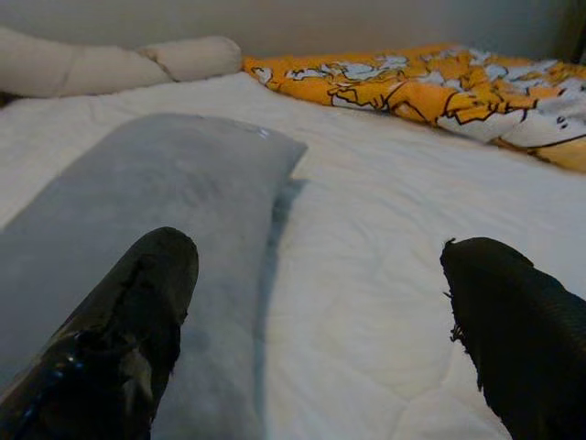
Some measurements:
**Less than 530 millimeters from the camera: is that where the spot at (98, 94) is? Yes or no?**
No.

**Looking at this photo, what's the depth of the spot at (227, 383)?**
229 millimeters.

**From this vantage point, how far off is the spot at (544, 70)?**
1022 millimeters.

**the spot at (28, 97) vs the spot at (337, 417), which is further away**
The spot at (28, 97).

